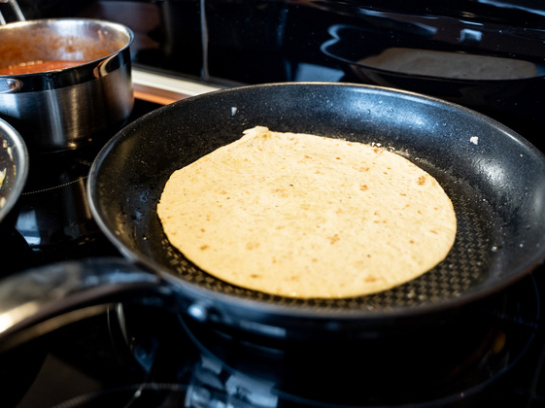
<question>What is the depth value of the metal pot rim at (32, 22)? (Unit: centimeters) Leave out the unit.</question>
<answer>57.5</answer>
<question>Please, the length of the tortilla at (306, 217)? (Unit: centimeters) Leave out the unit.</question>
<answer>19.8</answer>
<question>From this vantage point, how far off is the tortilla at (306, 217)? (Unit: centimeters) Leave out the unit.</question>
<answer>43.8</answer>
